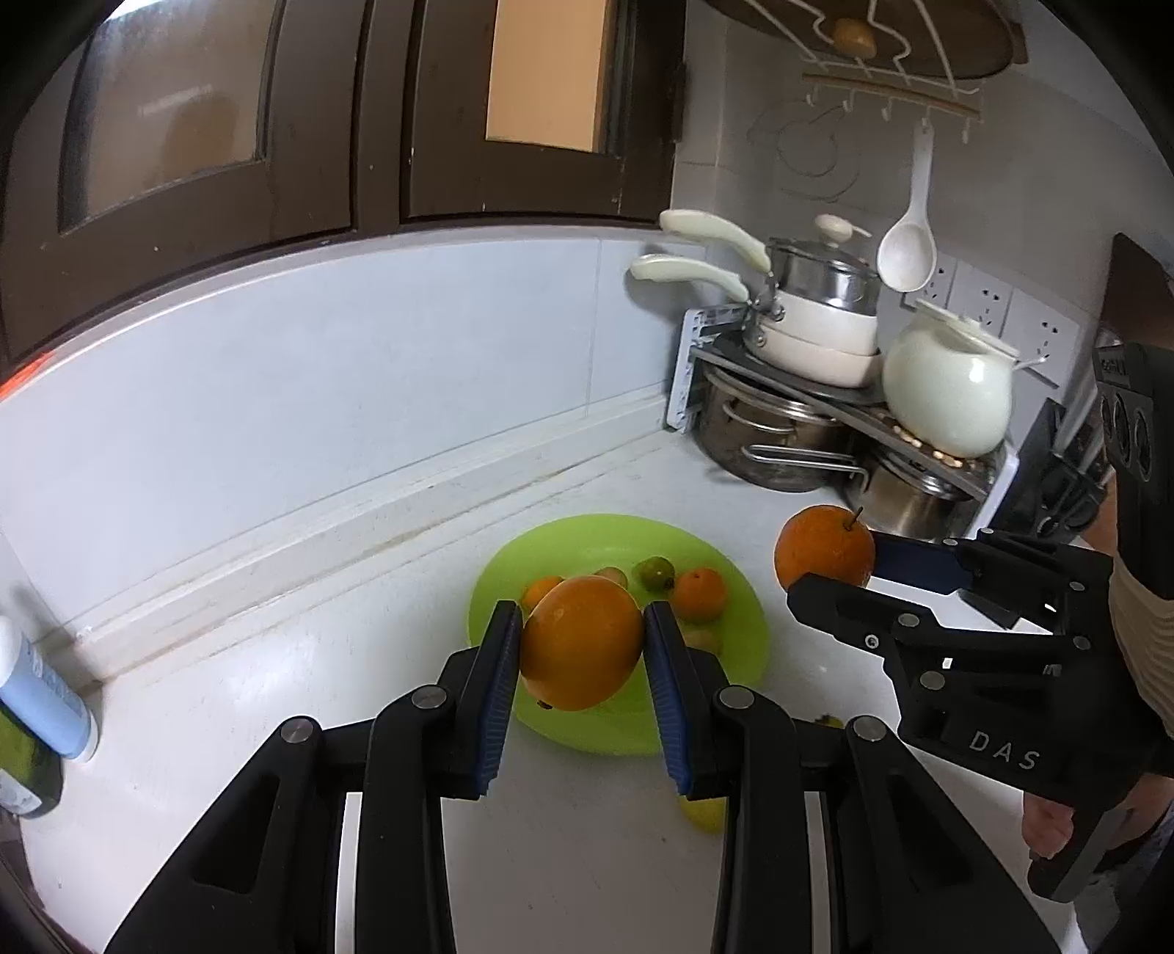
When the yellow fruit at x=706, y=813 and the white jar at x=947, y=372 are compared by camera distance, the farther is the white jar.
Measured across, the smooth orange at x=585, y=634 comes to 0.029 meters.
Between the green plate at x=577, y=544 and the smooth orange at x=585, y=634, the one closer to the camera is the smooth orange.
